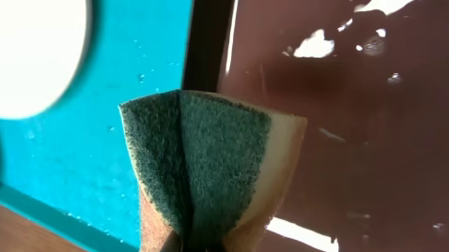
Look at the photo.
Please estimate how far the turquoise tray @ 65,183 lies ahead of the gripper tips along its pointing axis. 0.176 meters.
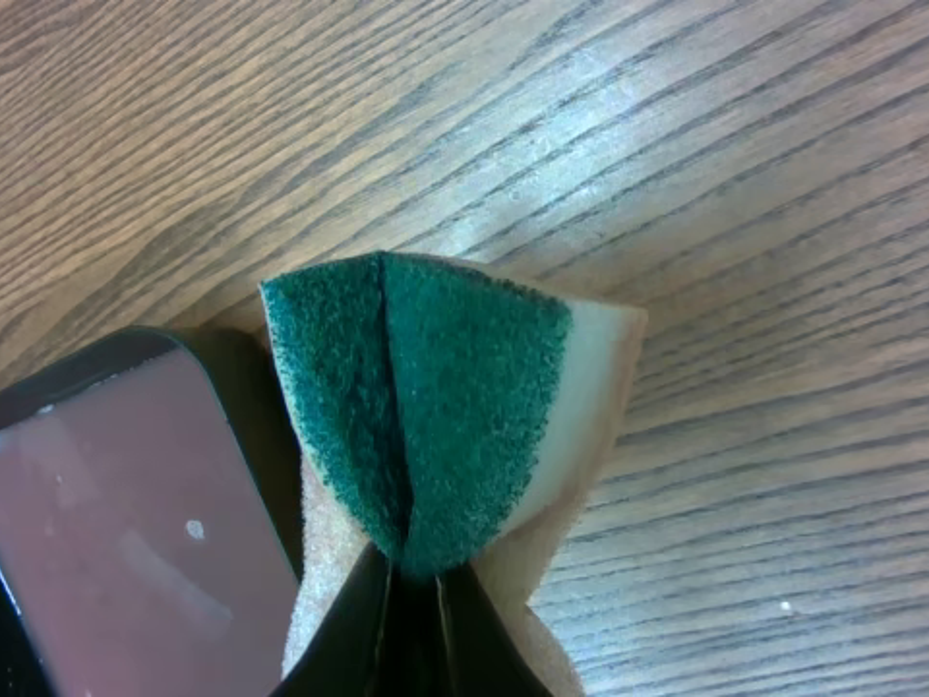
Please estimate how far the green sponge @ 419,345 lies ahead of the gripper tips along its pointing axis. 0.006 meters.
